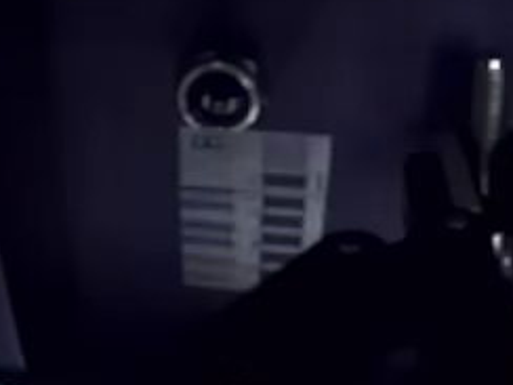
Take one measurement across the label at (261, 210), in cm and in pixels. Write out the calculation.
True span ~ 3.6 cm
Edge pixels: (179, 208), (322, 213)
Span in the image = sqrt((322 - 179)**2 + (213 - 208)**2) = 143 px
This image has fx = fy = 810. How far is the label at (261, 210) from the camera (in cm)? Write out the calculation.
Depth = focal length * true span / span in the image = 810 * 3.6 / 143 = 20.4 cm
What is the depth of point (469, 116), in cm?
17.8
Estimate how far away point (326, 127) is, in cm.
18.7
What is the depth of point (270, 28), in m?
0.176
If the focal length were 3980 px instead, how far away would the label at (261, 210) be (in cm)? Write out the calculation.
Depth = focal length * true span / span in the image = 3980 * 3.6 / 143 = 100.2 cm
